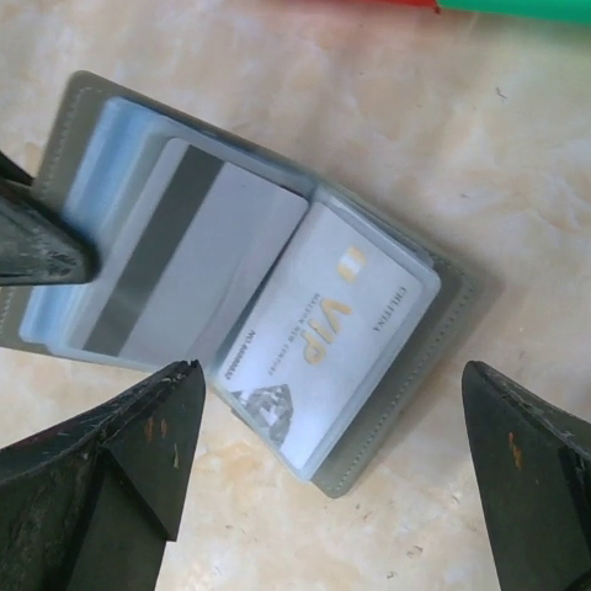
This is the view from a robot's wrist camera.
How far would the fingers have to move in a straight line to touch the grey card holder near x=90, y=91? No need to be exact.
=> About 106 millimetres from the grey card holder.
